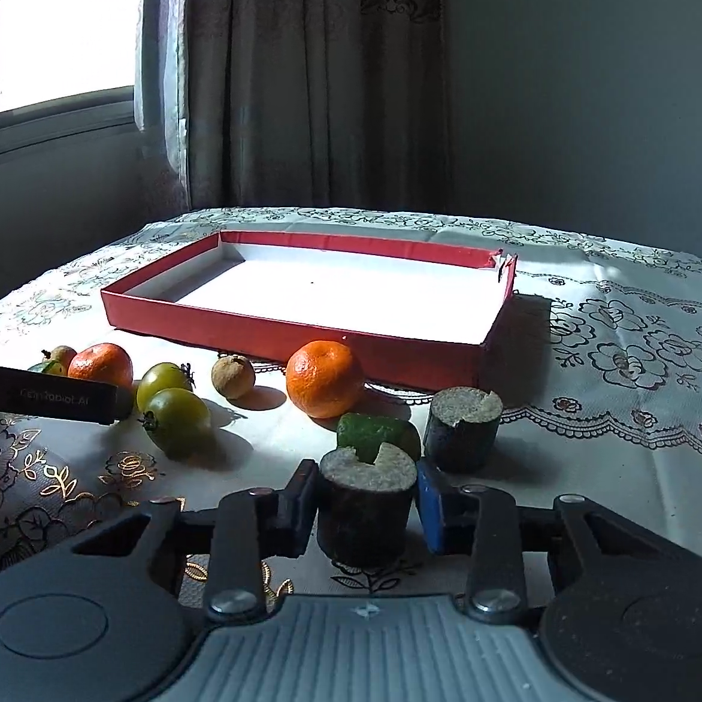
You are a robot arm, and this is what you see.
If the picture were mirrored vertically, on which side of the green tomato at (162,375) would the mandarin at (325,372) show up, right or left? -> right
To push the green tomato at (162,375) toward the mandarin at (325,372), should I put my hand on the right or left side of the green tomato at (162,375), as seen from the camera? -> left
